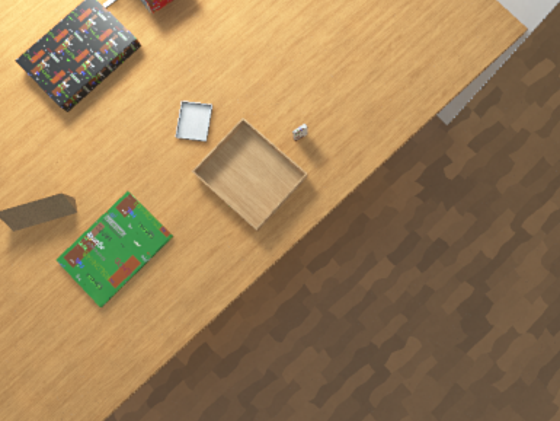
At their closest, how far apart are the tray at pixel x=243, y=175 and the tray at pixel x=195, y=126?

roughly 3.2 centimetres

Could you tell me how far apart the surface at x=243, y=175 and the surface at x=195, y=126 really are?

roughly 16.0 centimetres

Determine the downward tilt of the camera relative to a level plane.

roughly 81°

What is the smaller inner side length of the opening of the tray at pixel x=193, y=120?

roughly 6.7 centimetres

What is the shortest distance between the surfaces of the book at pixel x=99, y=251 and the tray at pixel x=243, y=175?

roughly 12.7 centimetres

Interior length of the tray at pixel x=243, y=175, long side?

roughly 18.3 centimetres

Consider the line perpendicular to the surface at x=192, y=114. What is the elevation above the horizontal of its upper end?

roughly 90°

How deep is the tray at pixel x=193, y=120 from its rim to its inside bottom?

roughly 0.8 centimetres

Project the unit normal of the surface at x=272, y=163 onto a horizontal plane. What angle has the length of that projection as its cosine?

roughly 90°

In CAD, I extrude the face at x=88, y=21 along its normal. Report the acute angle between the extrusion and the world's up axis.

roughly 0°

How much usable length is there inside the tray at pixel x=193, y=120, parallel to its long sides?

roughly 8.3 centimetres

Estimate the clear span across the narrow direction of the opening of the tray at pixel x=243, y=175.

roughly 15.6 centimetres

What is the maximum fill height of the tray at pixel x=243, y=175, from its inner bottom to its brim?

roughly 2.8 centimetres

